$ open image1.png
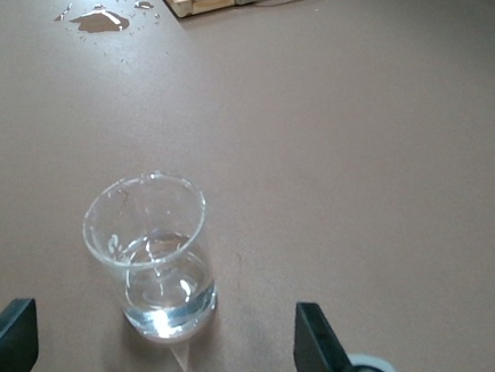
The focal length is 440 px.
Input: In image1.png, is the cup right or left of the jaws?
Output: left
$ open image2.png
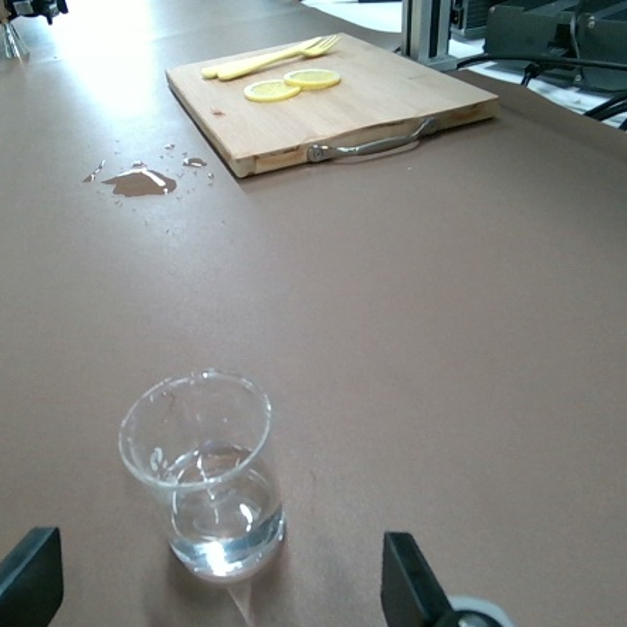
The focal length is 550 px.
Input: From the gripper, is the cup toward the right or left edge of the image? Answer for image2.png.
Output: left
